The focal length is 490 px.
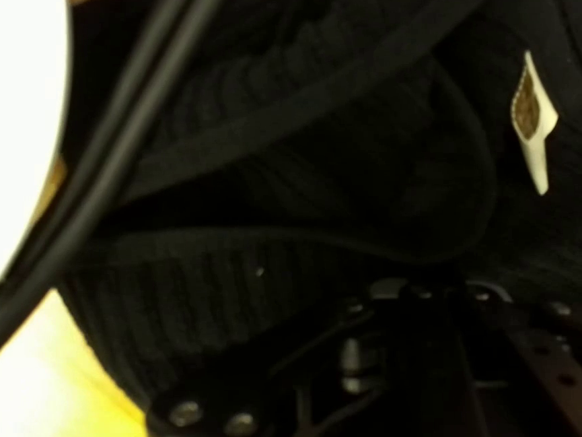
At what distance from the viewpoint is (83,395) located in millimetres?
185

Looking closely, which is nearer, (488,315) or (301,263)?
(488,315)

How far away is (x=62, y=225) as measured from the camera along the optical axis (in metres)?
0.124

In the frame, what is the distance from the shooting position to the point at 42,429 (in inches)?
7.30

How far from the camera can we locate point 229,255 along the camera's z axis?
0.136 metres

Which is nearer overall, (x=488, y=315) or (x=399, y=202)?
(x=488, y=315)

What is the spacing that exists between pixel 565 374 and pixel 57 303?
0.161 meters

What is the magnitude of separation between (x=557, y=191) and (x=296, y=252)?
84 mm

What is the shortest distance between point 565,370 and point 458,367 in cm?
2.0

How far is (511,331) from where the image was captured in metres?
0.101

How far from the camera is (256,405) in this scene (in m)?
0.090

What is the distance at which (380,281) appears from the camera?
13.5cm

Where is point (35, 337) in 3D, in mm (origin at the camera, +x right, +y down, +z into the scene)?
(-89, 41, 181)

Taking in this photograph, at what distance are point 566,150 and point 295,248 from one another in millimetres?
90

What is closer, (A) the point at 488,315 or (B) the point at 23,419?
(A) the point at 488,315

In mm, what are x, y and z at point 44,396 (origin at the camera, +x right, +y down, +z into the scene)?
(-87, 63, 184)

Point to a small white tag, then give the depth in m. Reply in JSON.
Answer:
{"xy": [531, 122], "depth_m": 0.144}

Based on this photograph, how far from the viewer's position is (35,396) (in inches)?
7.22
